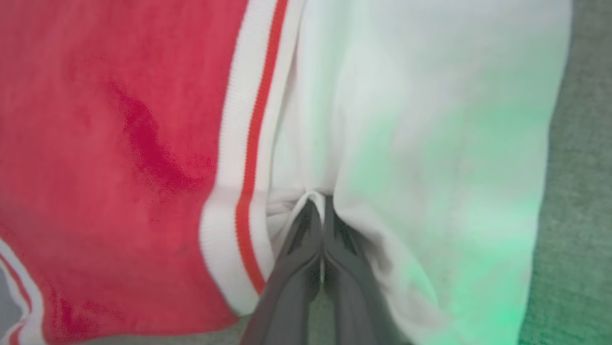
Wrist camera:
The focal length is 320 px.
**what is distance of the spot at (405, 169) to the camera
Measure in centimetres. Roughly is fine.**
8 cm

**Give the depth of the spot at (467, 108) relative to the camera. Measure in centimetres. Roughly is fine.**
7 cm

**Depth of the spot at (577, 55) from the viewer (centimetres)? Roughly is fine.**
6 cm

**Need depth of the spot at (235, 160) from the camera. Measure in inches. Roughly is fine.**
4 in

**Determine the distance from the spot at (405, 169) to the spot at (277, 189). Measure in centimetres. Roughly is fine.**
4 cm

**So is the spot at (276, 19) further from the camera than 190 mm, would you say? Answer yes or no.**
No

